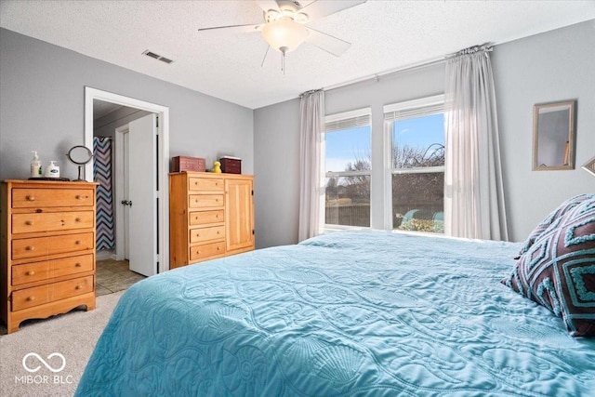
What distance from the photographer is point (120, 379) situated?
0.96 metres

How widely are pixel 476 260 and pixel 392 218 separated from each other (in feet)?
7.01

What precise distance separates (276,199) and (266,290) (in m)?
3.63

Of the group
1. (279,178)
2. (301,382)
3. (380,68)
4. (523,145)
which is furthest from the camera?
(279,178)

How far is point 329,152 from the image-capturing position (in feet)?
13.3

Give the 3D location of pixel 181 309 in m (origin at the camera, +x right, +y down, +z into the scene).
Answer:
(-0.36, 0.34, 0.86)

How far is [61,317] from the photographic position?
8.03ft

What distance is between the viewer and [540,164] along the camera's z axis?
2523 millimetres

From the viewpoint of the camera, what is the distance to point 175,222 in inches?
140

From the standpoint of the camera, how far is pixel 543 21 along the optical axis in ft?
7.77

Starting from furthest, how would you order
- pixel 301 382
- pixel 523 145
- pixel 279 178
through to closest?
pixel 279 178, pixel 523 145, pixel 301 382

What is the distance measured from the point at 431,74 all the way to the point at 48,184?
390 centimetres

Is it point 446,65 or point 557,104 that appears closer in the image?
point 557,104

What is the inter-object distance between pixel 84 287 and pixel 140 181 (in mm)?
1643

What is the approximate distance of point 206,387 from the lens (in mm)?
698

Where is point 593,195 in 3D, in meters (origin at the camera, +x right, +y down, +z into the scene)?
(1.18, -0.01, 1.11)

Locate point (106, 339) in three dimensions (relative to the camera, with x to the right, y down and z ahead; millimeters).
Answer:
(-735, 543, 1066)

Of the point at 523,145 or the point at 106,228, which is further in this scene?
the point at 106,228

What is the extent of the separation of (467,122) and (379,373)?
2982 mm

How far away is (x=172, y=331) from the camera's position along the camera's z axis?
83 cm

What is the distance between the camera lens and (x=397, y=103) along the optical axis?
3.34 meters

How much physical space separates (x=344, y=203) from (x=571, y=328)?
10.7 feet

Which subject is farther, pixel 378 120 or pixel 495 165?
pixel 378 120
